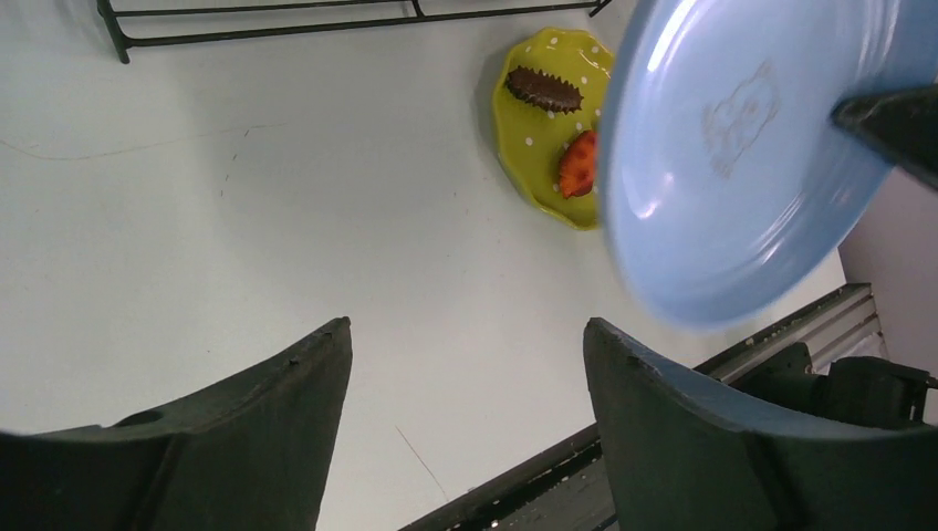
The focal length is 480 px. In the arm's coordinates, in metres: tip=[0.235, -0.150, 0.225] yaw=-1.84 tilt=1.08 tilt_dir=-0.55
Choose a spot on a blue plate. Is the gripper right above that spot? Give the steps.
Blue plate: pixel (740, 185)
Spot straight below the gripper: (333, 331)
Gap right in the picture ≈ 0.147 m
Gap up in the picture ≈ 0.066 m
Picture right, in the arm's axes = (cos(yaw), sin(yaw)) = (cos(-1.84), sin(-1.84)) = (-0.266, -0.964)
Picture up, in the arm's axes = (-sin(yaw), cos(yaw)) = (0.964, -0.266)
Move = gap right × picture right + gap up × picture up = 0.147 × (-0.266, -0.964) + 0.066 × (0.964, -0.266) = (0.025, -0.159) m
Target = tip + move = (0.235, -0.150) + (0.025, -0.159) = (0.260, -0.309) m
Distance to move = √(0.025² + (-0.159)²) = 0.161 m
Lined up (within 0.02 m)? 0.161 ≥ 0.02, so no
